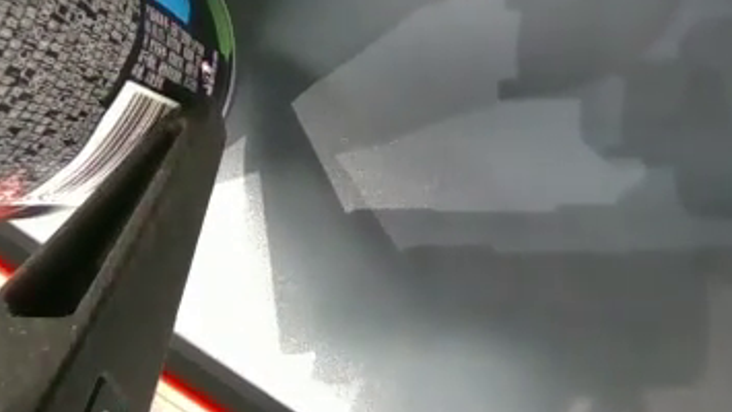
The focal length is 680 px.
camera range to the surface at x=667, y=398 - 0.142m
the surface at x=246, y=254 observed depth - 0.148m
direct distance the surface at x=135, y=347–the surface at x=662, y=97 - 0.117m
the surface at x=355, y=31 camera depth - 0.148m
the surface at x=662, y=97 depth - 0.145m
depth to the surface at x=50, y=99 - 0.101m
